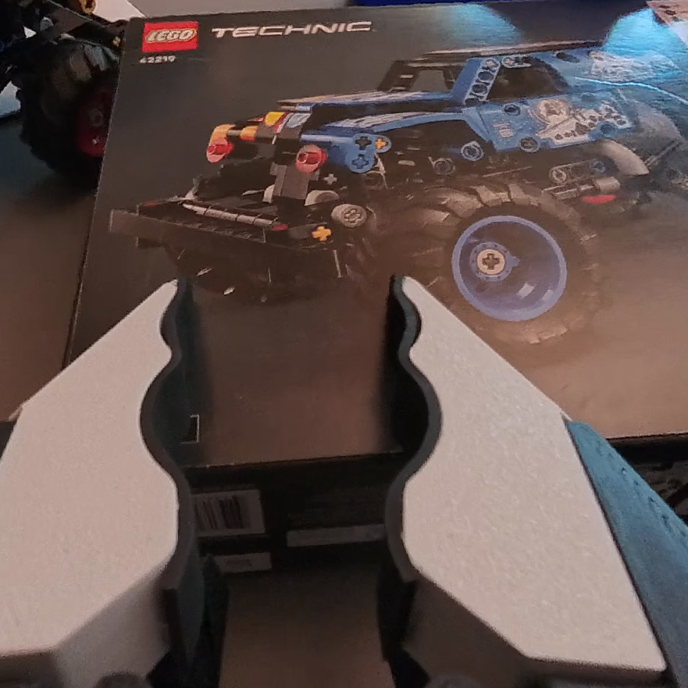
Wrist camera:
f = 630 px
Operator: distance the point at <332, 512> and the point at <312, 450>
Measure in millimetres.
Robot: Approximately 24 millimetres.
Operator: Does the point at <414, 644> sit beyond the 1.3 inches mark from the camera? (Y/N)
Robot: Y.
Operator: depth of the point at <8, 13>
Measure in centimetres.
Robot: Approximately 22.2 centimetres.
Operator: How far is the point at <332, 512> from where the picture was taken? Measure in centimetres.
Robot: Approximately 14.2 centimetres.
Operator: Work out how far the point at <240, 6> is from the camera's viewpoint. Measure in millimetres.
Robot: Approximately 393 millimetres.
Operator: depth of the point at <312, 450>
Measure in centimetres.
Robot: Approximately 12.5 centimetres.
